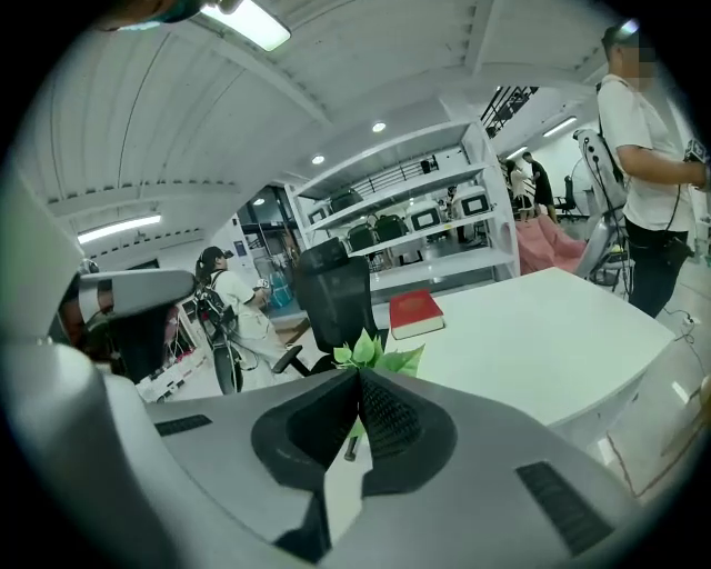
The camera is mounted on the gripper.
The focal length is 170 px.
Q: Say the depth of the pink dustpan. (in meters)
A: I don't see the pink dustpan anywhere in the frame.
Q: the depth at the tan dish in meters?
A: I can't tell, because I don't see any tan dish.
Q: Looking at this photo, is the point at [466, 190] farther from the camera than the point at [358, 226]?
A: No.
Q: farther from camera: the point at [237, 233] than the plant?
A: Yes.
